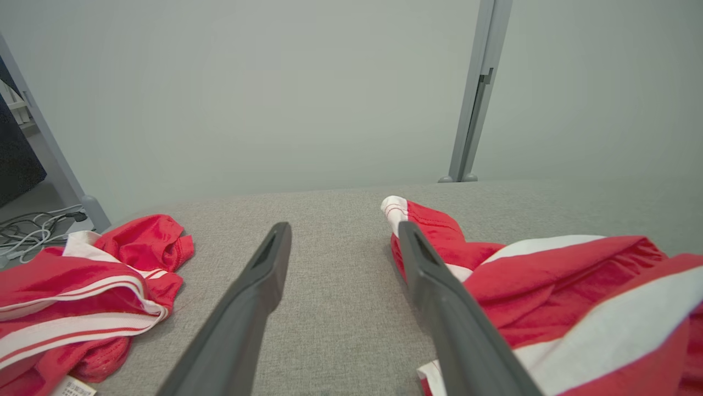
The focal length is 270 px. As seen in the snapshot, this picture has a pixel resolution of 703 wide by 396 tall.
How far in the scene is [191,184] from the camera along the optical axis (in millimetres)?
682

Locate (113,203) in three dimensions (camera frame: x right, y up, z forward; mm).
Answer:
(-646, 20, 696)

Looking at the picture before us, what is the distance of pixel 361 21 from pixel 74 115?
0.671 meters

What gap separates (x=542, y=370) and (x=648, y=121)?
36.22 inches

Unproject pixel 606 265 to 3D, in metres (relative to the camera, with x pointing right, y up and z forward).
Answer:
(0.199, -0.043, 0.203)

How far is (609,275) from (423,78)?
20.58 inches

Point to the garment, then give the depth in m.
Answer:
(548, 286), 0.192 m

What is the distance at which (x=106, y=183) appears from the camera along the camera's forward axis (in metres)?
0.663

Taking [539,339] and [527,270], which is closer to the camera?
[539,339]

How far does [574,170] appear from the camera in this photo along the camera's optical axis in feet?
2.439

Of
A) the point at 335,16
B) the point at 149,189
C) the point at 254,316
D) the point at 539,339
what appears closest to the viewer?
the point at 254,316

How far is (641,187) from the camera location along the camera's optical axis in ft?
1.375

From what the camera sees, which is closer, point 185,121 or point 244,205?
point 244,205

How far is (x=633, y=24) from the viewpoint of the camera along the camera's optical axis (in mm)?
551

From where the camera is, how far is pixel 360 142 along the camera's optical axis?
2.159 feet

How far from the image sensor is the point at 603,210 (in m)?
0.348

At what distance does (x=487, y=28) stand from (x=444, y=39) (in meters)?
0.096

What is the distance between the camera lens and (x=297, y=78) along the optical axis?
0.574m
